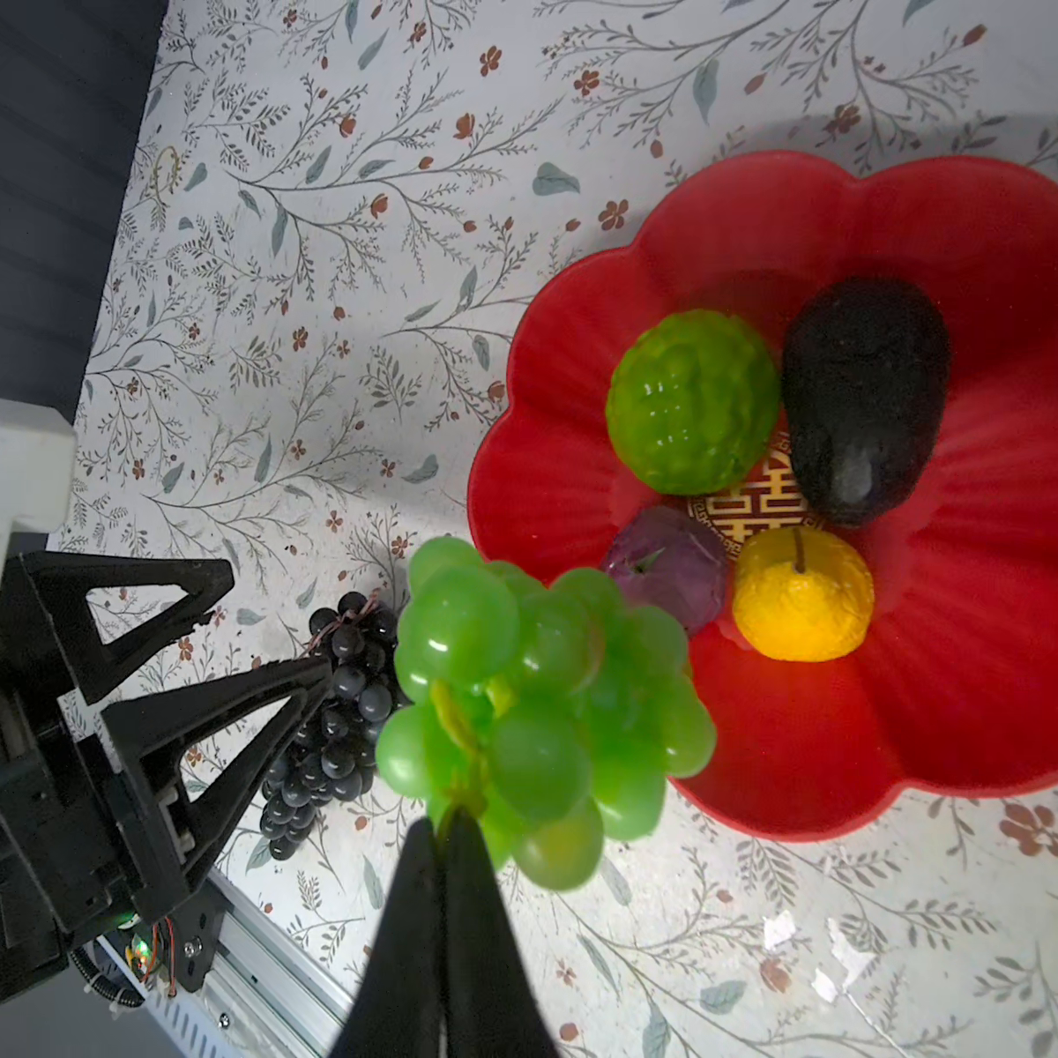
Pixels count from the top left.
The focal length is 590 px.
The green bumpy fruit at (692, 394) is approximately sixty-six millimetres in width.
